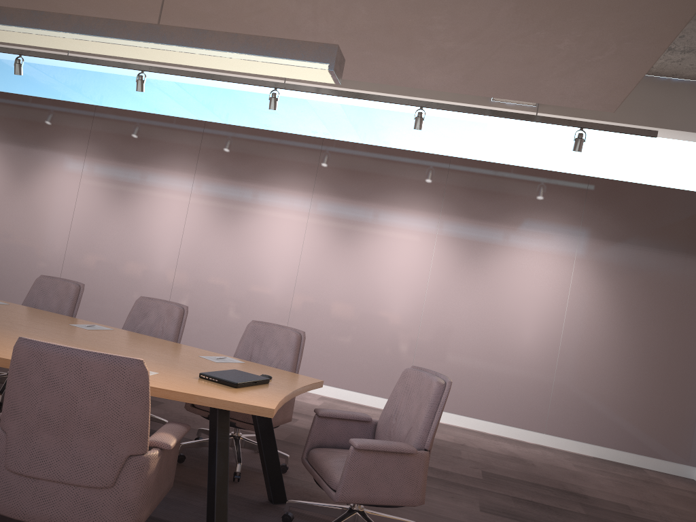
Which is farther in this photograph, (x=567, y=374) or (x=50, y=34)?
(x=567, y=374)

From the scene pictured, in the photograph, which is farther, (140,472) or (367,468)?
(367,468)

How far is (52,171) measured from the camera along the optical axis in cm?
796

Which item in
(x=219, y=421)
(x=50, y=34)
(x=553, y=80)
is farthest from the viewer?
(x=553, y=80)

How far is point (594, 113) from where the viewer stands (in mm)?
6810

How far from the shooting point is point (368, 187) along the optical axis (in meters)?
7.20

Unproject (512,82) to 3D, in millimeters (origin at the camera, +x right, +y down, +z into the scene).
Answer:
(1263, -1367, 4619)

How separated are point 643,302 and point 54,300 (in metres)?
5.85

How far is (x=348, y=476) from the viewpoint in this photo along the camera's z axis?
9.29 ft

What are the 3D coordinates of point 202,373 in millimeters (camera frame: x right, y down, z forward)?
(-719, 555, 2973)

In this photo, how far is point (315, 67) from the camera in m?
3.10

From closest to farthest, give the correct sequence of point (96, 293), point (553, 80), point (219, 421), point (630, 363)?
point (219, 421) < point (553, 80) < point (630, 363) < point (96, 293)

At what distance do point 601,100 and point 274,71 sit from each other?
274 cm

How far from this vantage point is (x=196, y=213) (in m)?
7.56

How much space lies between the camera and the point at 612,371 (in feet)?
21.6

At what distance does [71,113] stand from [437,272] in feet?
17.1

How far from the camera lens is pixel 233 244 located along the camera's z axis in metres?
7.44

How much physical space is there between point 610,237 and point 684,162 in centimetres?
131

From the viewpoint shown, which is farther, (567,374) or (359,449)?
(567,374)

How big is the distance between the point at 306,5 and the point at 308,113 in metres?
3.78

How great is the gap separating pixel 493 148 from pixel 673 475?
4100mm

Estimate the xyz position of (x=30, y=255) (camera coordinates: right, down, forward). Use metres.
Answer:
(-4.16, -0.07, 7.92)

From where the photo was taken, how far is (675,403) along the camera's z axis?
6.44 meters
